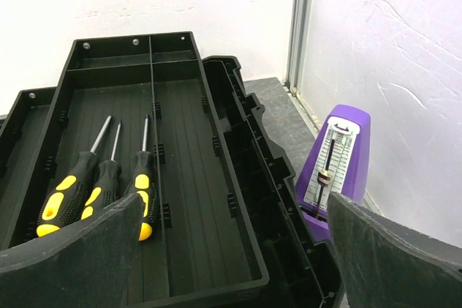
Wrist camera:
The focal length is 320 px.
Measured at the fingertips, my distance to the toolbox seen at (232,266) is 3.3 inches.
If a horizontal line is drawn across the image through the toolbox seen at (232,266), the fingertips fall above it.
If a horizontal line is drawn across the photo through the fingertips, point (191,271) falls below it.
